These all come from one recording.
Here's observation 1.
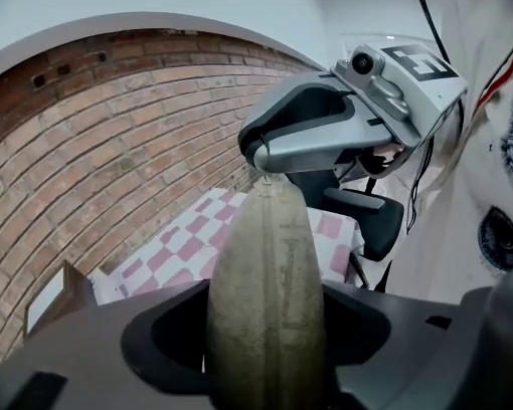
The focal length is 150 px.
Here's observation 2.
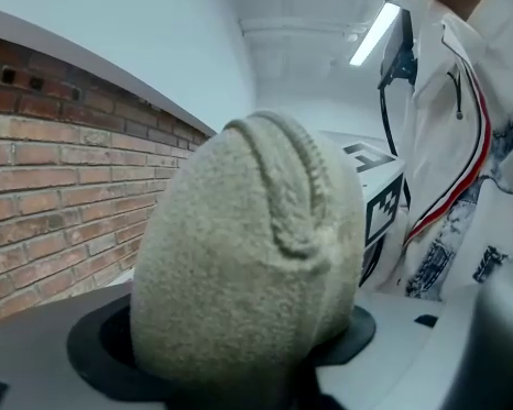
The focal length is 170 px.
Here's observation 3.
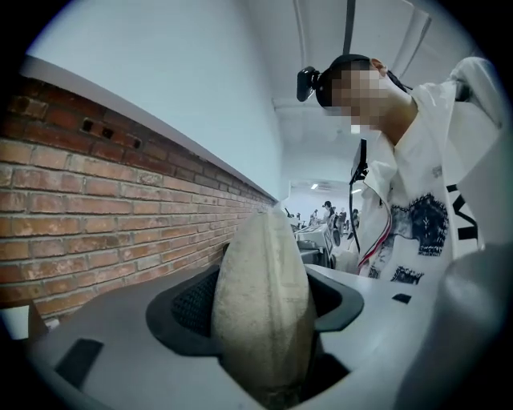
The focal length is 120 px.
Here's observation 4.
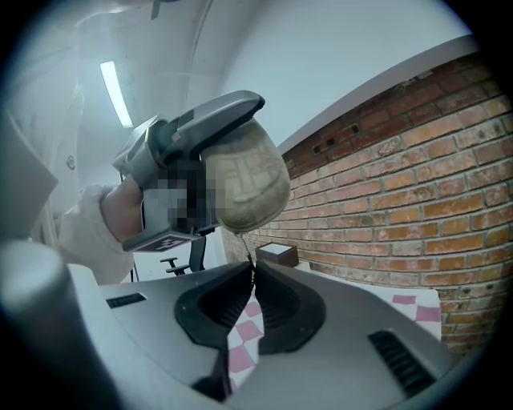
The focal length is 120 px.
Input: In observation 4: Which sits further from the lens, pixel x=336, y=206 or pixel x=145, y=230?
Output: pixel x=336, y=206
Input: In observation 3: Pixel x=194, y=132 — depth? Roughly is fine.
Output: 41 cm
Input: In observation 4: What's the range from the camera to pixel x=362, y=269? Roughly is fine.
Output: 37 cm
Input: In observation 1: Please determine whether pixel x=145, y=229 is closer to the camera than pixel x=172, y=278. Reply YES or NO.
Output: NO
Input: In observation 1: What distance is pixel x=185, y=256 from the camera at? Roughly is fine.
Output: 42 cm
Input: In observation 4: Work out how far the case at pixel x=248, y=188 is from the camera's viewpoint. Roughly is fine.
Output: 11 cm
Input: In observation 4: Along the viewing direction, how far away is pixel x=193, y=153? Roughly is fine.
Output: 11 cm
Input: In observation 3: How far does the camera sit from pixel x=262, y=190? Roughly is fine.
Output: 144 cm
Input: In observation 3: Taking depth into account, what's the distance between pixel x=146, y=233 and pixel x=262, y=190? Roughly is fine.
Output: 122 cm
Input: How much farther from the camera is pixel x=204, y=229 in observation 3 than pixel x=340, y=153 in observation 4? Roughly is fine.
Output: 32 cm
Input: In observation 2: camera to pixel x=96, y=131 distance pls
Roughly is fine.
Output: 33 cm
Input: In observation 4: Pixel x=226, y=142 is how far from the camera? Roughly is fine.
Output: 11 cm
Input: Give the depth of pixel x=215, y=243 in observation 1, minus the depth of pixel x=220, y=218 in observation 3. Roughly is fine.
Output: -46 cm
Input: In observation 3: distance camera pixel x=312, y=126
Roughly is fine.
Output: 190 cm
